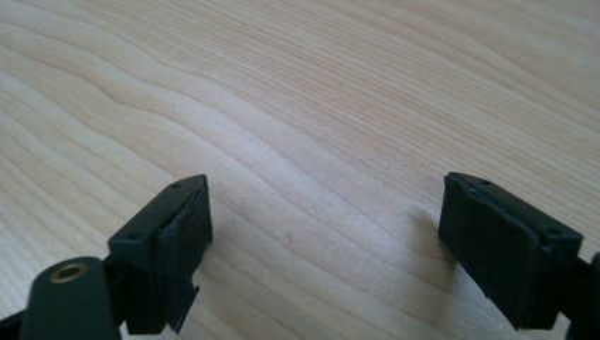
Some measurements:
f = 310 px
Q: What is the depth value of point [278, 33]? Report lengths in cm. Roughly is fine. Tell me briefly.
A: The depth of point [278, 33] is 15 centimeters.
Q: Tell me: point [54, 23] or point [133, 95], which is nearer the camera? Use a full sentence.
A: When point [54, 23] and point [133, 95] are compared by distance to the camera, the closer is point [133, 95].
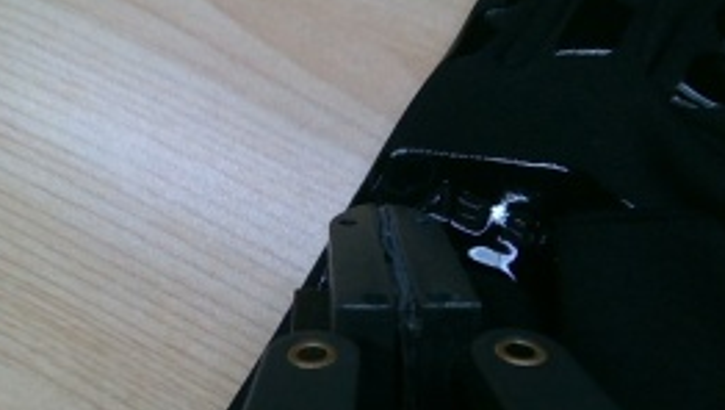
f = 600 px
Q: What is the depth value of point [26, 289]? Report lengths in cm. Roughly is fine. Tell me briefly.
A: The depth of point [26, 289] is 11 centimeters.
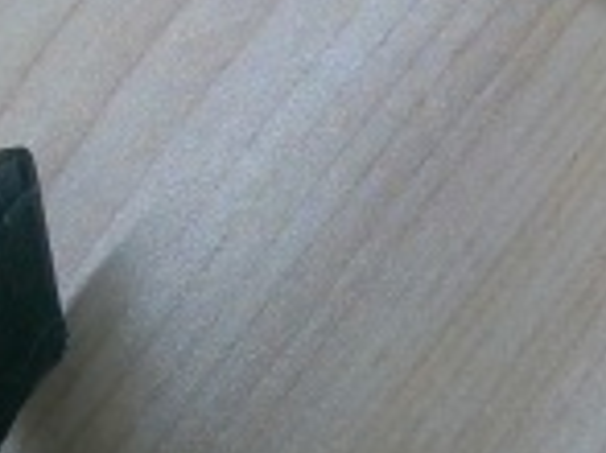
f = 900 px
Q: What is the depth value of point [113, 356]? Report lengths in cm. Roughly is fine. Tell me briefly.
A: The depth of point [113, 356] is 10 centimeters.
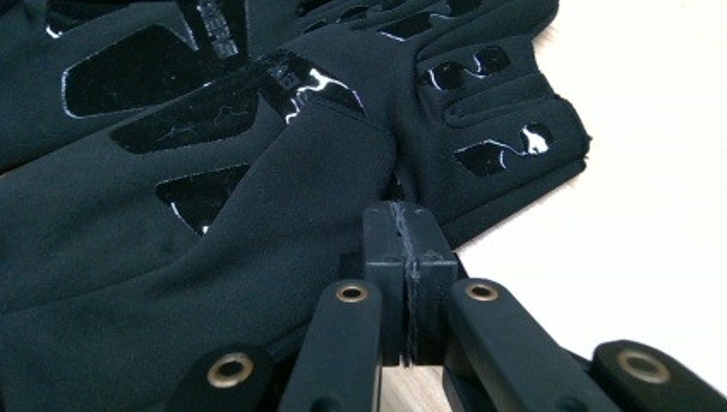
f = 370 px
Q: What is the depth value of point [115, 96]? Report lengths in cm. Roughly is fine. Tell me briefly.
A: The depth of point [115, 96] is 15 centimeters.
